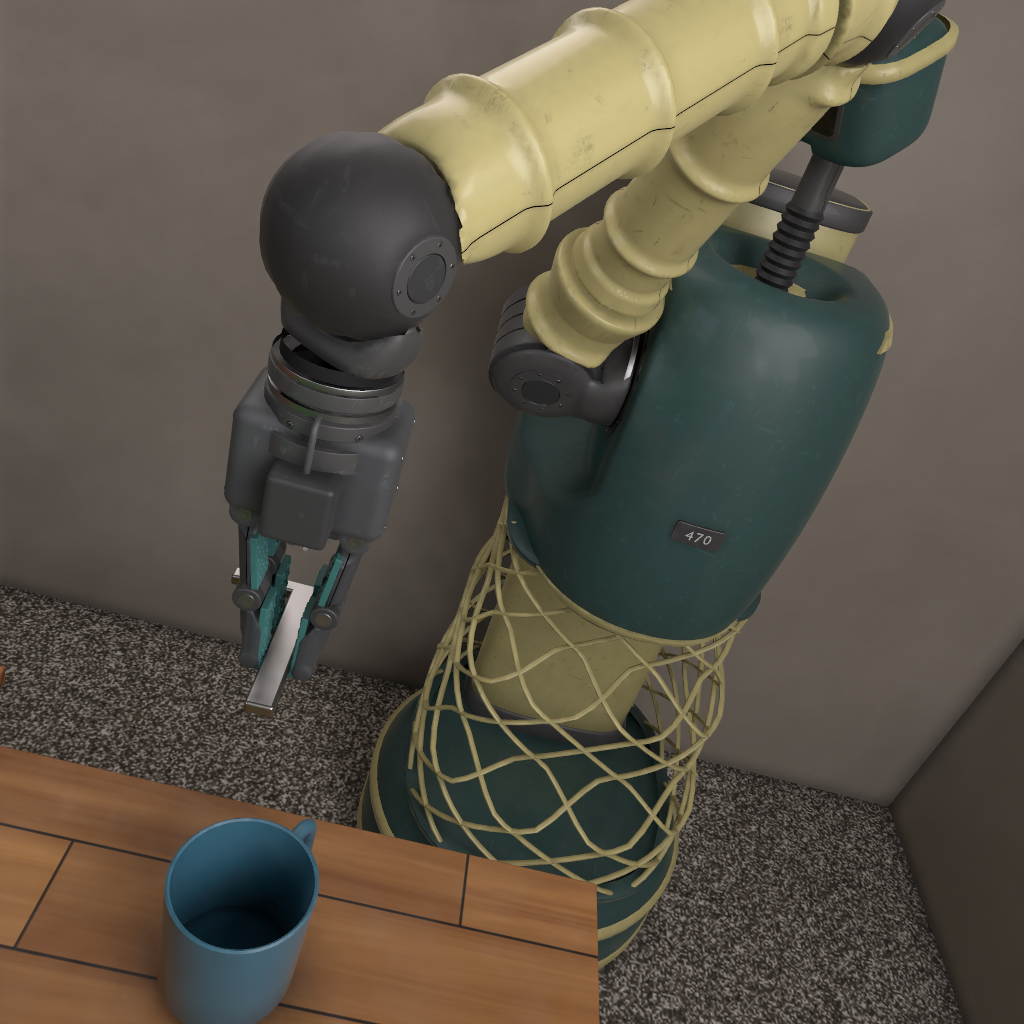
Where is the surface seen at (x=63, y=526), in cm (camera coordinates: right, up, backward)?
(-87.1, -2.8, -176.0)

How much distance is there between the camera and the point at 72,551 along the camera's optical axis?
179.2 cm

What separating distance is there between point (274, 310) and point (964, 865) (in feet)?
5.412

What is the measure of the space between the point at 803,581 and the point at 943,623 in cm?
29.8

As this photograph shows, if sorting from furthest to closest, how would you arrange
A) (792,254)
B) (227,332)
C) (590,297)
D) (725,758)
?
(725,758) > (227,332) > (792,254) > (590,297)

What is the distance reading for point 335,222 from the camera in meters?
0.354

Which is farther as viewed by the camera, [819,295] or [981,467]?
[981,467]

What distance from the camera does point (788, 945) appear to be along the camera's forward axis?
1682mm

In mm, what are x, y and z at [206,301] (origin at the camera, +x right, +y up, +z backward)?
(-502, 346, -1490)

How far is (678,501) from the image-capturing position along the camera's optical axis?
1040mm

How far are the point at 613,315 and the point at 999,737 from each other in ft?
4.390

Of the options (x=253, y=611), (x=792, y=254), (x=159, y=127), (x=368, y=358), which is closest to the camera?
(x=368, y=358)

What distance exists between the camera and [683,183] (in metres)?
0.790

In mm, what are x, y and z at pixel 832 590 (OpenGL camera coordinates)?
(613, -150, -1734)

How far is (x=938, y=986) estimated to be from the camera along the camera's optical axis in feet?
5.582

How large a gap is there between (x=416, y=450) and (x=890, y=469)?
0.834m

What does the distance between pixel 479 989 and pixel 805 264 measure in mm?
861

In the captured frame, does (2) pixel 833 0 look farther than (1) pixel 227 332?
No

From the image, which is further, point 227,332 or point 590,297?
point 227,332

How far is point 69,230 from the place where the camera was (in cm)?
143.8

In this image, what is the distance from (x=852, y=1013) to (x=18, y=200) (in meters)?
1.952

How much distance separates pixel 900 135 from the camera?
34.33 inches

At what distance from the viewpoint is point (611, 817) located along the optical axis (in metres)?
1.525
